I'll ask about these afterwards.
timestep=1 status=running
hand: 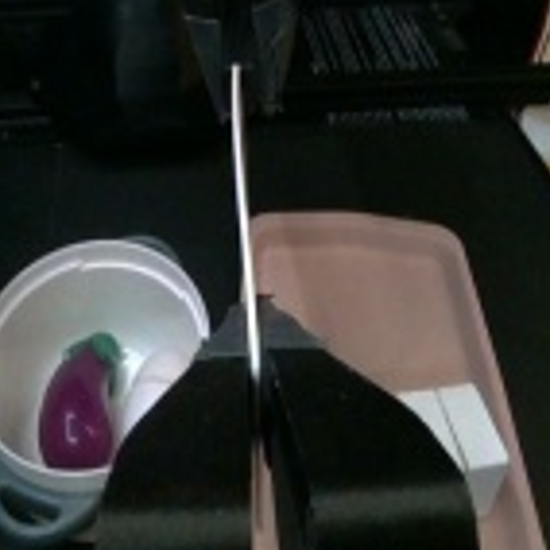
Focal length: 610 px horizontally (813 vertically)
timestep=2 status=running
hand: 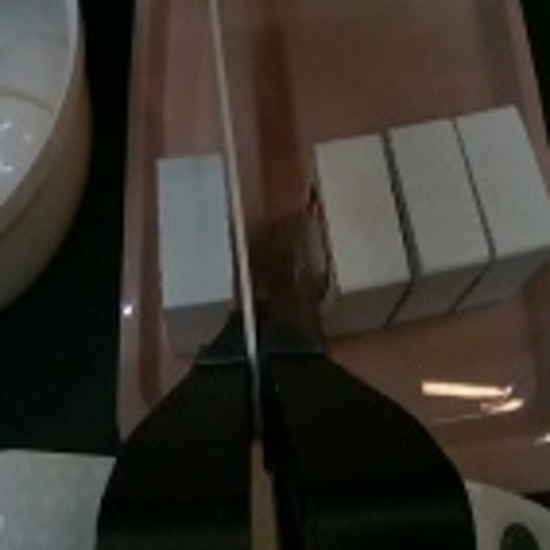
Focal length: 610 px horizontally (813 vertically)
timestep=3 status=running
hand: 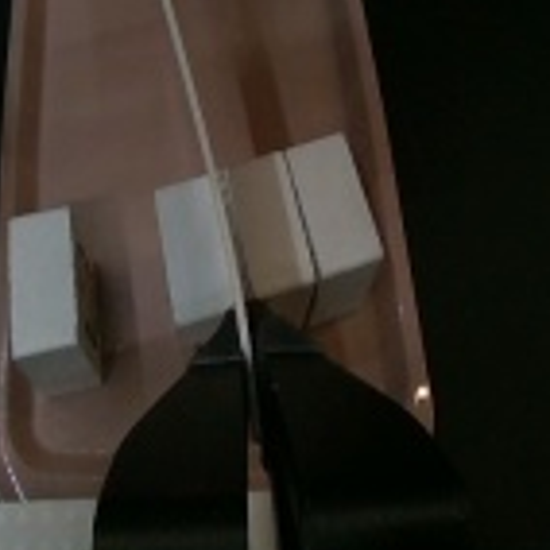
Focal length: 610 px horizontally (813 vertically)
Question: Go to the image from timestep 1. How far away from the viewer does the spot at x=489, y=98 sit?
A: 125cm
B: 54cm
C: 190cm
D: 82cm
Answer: B

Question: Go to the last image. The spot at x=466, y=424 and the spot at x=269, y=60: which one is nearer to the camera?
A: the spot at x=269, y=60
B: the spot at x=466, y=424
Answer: B

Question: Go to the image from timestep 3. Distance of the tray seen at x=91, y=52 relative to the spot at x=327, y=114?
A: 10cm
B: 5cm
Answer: A

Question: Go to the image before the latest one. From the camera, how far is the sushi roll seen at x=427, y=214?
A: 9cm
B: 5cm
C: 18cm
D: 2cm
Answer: C

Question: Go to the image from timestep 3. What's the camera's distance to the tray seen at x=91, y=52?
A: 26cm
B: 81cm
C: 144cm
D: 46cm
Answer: A

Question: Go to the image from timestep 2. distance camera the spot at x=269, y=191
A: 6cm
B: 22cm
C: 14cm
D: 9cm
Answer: B

